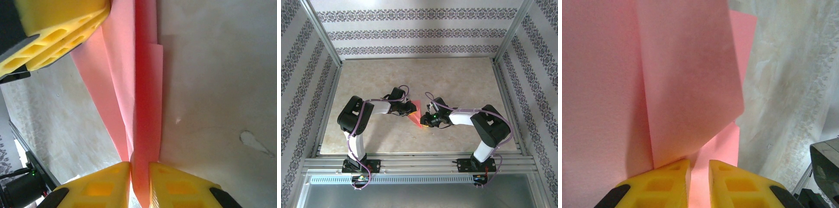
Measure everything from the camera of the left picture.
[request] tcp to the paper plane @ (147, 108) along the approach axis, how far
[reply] Approx. 0.008 m.
